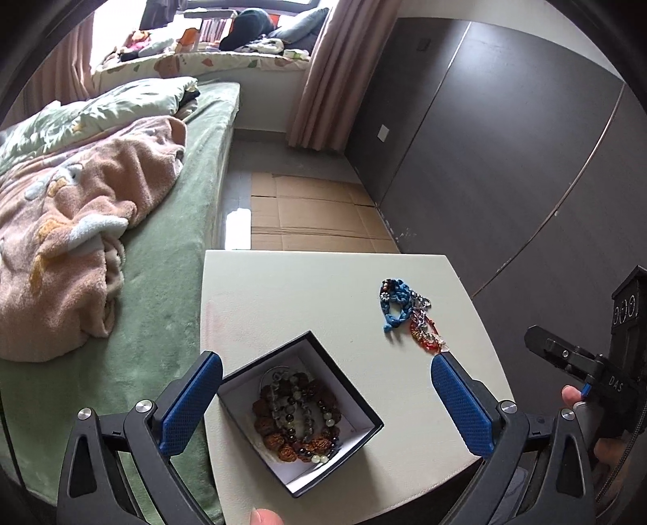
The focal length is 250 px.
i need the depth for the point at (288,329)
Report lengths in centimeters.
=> 28.5 centimeters
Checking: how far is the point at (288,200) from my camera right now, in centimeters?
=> 117.3 centimeters
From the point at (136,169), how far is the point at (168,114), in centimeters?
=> 35.7 centimeters
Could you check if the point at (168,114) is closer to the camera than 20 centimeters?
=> no
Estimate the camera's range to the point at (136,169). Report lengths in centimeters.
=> 29.5 centimeters
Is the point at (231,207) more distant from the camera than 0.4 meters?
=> yes
